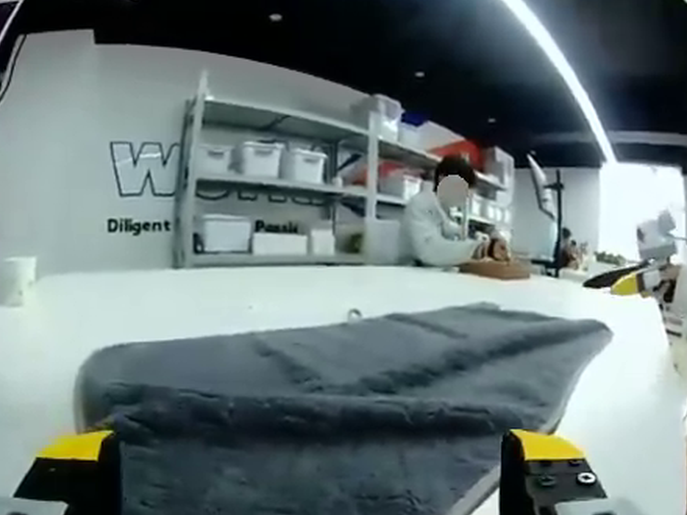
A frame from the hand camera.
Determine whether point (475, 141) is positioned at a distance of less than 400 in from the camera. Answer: yes
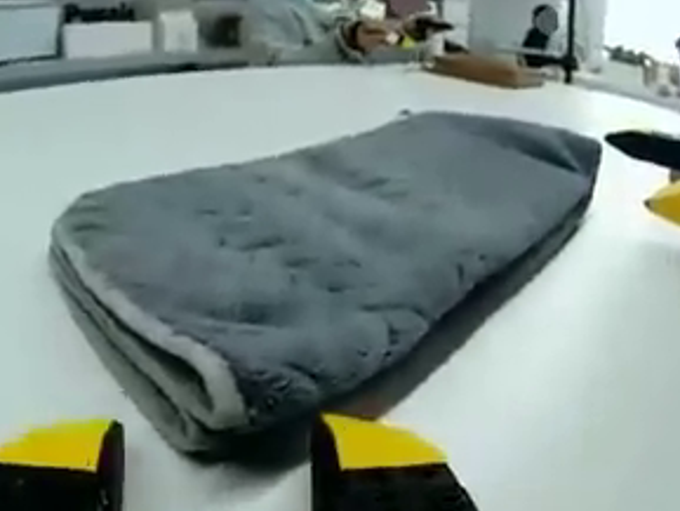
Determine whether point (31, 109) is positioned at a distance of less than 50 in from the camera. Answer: yes
